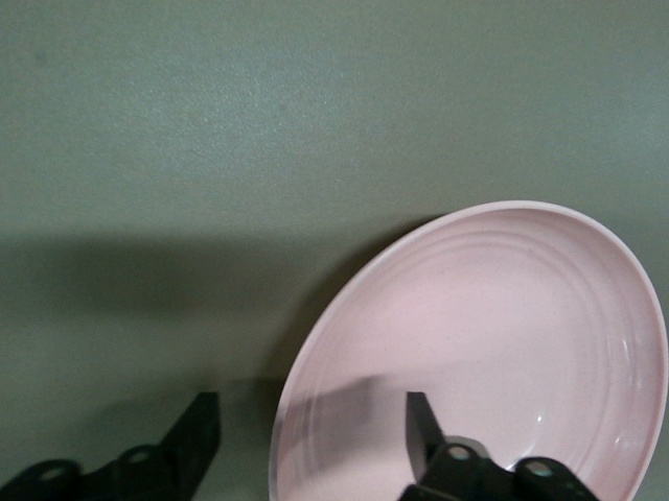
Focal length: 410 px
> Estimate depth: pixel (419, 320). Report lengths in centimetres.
18 centimeters
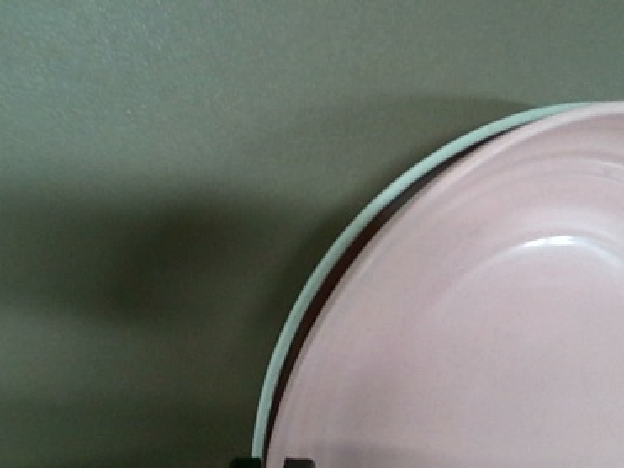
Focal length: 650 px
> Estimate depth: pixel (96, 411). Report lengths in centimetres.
18 centimeters
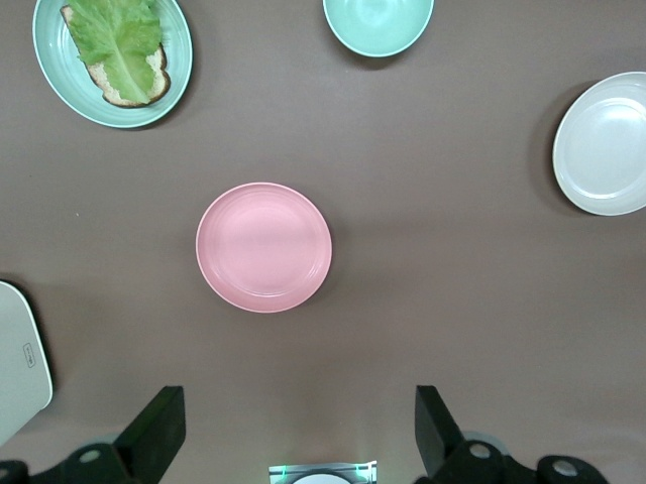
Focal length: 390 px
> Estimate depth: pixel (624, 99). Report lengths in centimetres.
54 centimeters
